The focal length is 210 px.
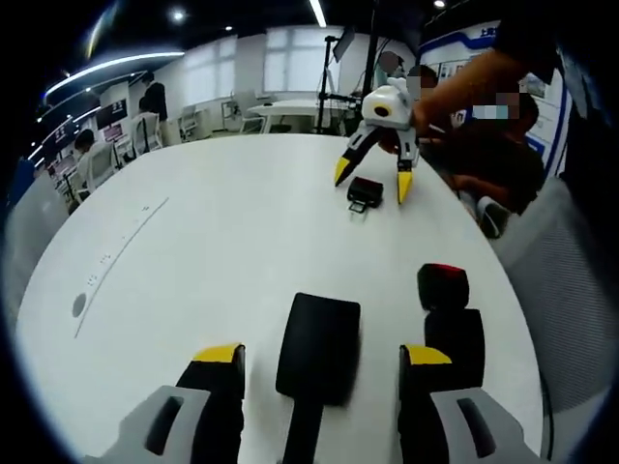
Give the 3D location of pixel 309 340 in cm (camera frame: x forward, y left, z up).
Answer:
(12.2, 0.7, -6.0)

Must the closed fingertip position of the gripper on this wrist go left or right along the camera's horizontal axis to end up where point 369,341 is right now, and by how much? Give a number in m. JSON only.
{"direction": "right", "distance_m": 0.036}

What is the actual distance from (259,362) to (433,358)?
118 millimetres

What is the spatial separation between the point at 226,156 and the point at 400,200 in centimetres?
41.7

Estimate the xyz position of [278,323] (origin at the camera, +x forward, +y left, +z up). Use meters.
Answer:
(0.157, 0.034, -0.062)

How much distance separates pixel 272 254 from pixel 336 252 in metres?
0.068

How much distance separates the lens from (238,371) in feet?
0.274

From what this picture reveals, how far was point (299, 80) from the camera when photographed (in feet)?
9.643

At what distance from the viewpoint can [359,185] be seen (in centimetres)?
28.2

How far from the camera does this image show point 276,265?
0.660 feet

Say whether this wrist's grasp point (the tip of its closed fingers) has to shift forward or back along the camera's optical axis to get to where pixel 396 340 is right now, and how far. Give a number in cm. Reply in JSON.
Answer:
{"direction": "forward", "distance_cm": 3.3}

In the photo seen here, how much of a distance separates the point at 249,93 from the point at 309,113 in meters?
1.077

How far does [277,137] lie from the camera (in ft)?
1.823

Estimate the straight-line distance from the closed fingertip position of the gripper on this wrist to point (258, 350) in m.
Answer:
0.059

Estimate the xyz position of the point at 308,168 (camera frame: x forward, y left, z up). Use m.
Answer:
(0.375, 0.023, 0.153)

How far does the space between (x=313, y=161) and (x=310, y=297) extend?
33.7cm

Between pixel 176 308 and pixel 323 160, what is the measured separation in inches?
15.09

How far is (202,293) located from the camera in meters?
0.169

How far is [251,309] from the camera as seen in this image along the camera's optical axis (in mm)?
164

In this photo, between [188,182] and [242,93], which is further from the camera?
[242,93]

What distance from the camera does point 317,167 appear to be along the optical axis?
1.246 feet

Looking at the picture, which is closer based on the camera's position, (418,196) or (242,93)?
(418,196)

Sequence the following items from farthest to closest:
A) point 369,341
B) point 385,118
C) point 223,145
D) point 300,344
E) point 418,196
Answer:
point 223,145
point 418,196
point 385,118
point 369,341
point 300,344

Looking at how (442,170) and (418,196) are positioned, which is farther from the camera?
(442,170)

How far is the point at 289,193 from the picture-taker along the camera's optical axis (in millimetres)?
301

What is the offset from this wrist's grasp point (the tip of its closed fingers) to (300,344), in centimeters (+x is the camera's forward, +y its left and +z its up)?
(0.4, 1.6, -0.3)

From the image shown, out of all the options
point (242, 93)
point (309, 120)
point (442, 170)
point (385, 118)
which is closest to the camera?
point (385, 118)
